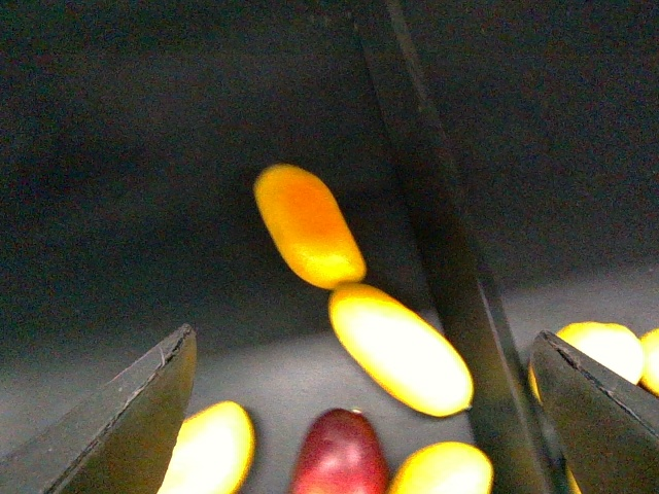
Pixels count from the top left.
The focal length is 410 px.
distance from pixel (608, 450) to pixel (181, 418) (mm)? 86
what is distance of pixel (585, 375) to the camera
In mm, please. 80
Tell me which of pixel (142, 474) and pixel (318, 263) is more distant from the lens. pixel (318, 263)
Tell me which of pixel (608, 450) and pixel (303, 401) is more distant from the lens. pixel (303, 401)
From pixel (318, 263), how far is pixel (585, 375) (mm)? 269
